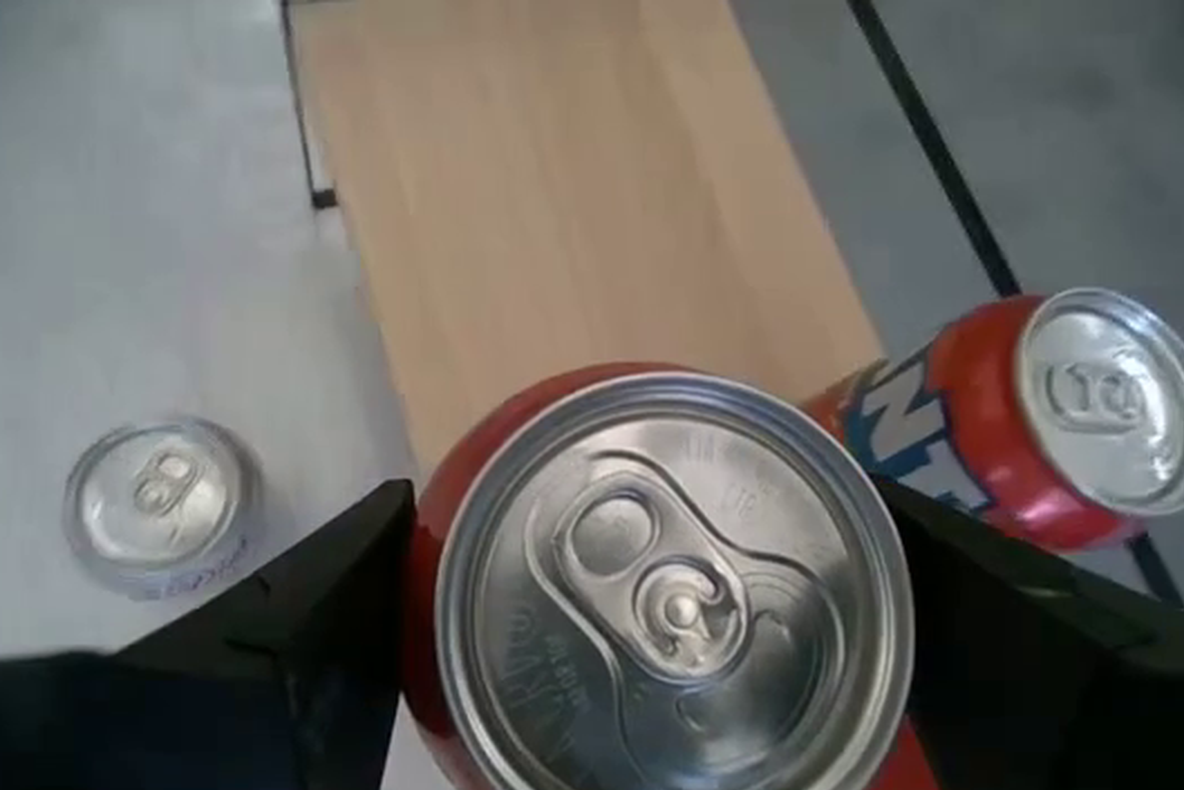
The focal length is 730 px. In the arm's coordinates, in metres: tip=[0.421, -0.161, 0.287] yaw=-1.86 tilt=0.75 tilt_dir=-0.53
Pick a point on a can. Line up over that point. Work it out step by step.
Can: pixel (1039, 421)
Where the gripper would land: (643, 525)
Offset right in the picture ≈ 0.103 m
Offset up in the picture ≈ 0.033 m
Picture right, in the arm's axes = (cos(yaw), sin(yaw)) = (cos(-1.86), sin(-1.86)) = (-0.285, -0.958)
Picture up, in the arm's axes = (-sin(yaw), cos(yaw)) = (0.958, -0.285)
Move = offset right × picture right + offset up × picture up = 0.103 × (-0.285, -0.958) + 0.033 × (0.958, -0.285) = (0.002, -0.108) m
New position = tip + move = (0.421, -0.161) + (0.002, -0.108) = (0.423, -0.269) m
Distance to move = √(0.002² + (-0.108)²) = 0.108 m
Lined up before moving (within 0.02 m)? 0.108 ≥ 0.02, so no
